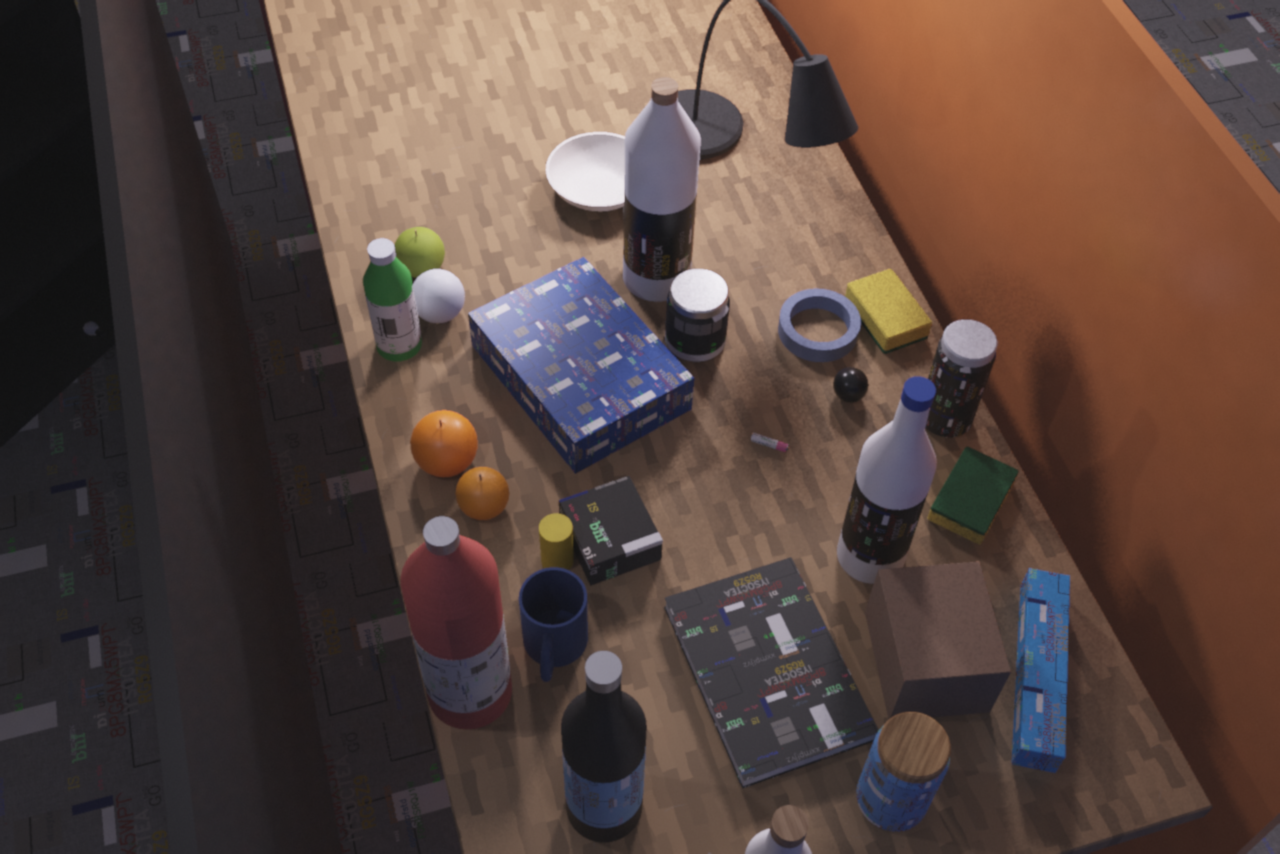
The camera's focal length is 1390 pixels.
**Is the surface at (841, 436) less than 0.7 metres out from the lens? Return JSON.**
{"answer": false}

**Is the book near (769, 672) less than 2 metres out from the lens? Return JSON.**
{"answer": true}

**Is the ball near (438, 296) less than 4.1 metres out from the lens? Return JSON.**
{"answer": true}

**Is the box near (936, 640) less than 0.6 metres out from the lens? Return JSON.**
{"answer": false}

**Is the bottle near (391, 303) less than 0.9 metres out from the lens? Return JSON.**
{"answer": false}

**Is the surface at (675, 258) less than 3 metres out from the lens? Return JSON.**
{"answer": true}

